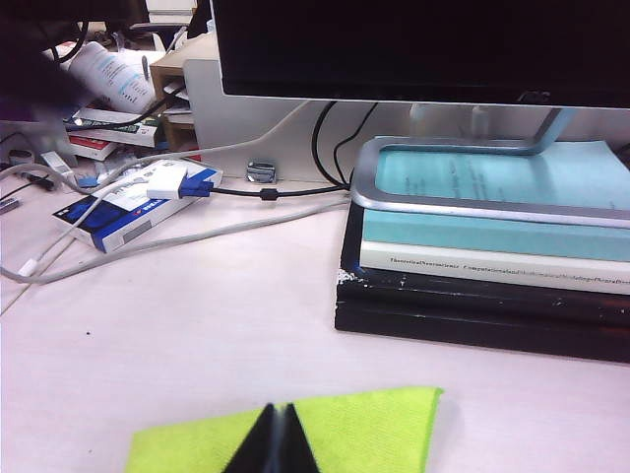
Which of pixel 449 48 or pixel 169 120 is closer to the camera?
pixel 449 48

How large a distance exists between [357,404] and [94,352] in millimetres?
235

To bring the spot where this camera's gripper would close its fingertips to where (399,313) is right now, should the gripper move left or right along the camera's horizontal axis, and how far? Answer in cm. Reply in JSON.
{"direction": "right", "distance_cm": 7.7}

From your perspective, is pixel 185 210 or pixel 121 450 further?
pixel 185 210

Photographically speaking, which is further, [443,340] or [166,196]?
[166,196]

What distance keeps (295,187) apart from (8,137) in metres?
0.43

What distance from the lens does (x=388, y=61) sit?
1.170ft

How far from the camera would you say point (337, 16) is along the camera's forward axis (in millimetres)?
342

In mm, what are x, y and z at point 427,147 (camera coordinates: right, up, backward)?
(117, 96, -490)

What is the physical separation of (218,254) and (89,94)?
40.1cm

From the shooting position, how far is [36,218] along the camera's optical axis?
0.57m

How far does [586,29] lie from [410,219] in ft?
0.62

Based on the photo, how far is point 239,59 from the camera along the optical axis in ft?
1.23

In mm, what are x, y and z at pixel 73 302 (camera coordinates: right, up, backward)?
(-245, -66, -447)

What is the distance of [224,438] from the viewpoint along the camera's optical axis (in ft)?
0.98

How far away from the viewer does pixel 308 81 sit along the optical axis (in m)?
0.38

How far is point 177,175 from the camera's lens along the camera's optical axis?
1.906 ft

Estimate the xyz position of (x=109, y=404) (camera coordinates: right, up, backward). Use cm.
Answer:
(-16.5, -13.3, -35.2)

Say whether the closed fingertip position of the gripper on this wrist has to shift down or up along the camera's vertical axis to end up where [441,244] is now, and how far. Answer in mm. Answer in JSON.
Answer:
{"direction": "up", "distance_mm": 29}

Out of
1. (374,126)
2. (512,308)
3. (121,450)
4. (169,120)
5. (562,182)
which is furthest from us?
(169,120)

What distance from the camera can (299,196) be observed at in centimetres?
60.8

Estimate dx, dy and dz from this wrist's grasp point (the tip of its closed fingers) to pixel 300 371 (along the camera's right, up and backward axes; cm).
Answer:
(-0.8, -7.7, -27.9)

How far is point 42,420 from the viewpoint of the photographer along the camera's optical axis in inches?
13.43

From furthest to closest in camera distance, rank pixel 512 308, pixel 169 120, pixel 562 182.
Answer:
pixel 169 120
pixel 562 182
pixel 512 308

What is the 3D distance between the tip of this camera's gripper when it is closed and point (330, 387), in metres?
0.28

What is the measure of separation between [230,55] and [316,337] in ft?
0.83

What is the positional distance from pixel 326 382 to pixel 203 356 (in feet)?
0.36
